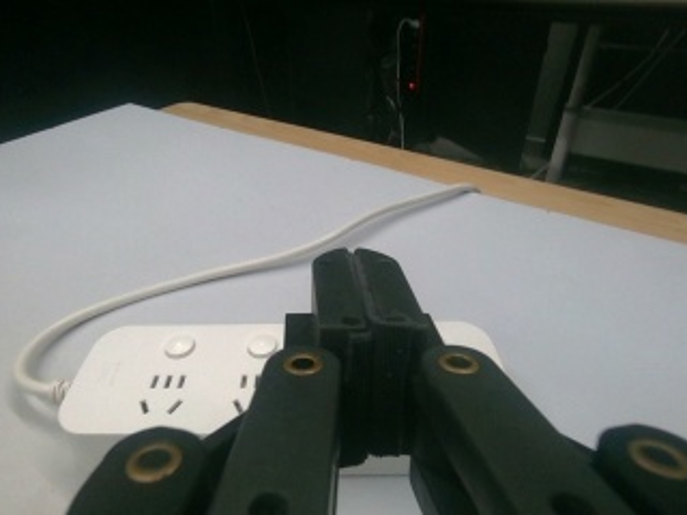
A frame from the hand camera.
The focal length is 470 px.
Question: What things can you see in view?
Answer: I can see a white power strip with its cable, a white tabletop with a wooden edge, my black gripper, and a dark background with a small red light.

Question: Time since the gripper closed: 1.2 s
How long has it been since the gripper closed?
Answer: It has been 1.2 seconds since the gripper closed.

Question: Can you tell me whether the spot at pixel <501, 54> or the spot at pixel <117, 370> is closer to the camera?
Answer: The spot at pixel <117, 370>

Question: In this image, is the spot @ <157, 376> over 11 in away from the camera? Reply YES or NO.
Answer: NO

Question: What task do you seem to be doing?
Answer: Pressing a button or switch on a power strip

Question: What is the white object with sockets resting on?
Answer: A table with a white top

